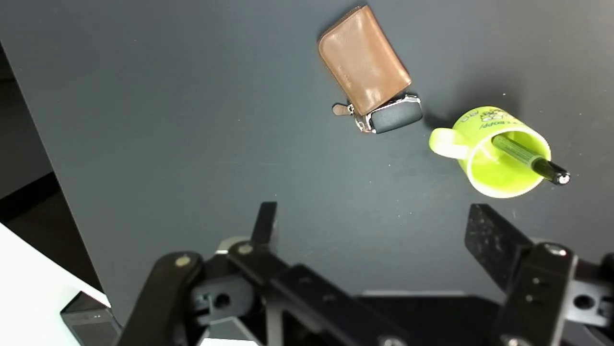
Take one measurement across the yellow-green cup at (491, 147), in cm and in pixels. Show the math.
True size ≈ 12.1 cm
Edges: (459, 118), (535, 186)
Apparent size = √((535 − 459)² + (186 − 118)²) = 102 px
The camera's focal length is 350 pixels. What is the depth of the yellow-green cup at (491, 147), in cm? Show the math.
Distance = focal length × true size / apparent size = 350 × 12.1 / 102 = 41.5 cm
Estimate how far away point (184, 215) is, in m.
0.600
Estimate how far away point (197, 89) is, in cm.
50.0
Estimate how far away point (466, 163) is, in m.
0.421
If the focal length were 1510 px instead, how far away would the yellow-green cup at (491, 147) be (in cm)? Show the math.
Distance = focal length × true size / apparent size = 1510 × 12.1 / 102 = 179.1 cm
